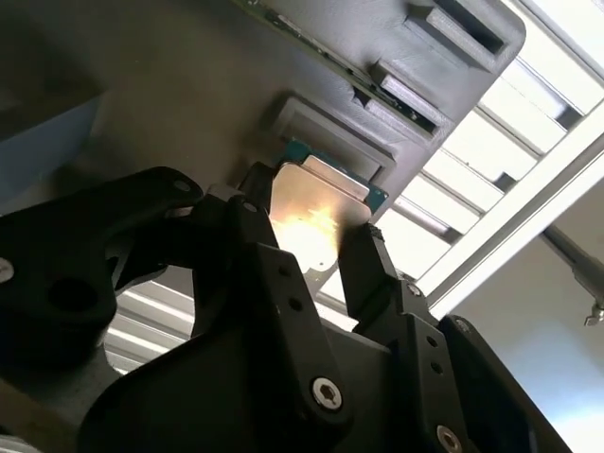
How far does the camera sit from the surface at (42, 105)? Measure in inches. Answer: 5.3 inches.
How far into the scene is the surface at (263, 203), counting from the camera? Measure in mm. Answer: 120 millimetres.
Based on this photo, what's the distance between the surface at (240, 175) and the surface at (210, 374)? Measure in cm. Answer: 13.1 centimetres.
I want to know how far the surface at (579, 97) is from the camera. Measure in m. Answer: 0.175 metres.
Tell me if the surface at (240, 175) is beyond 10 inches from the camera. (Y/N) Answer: N.
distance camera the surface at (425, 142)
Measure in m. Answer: 0.154 metres.
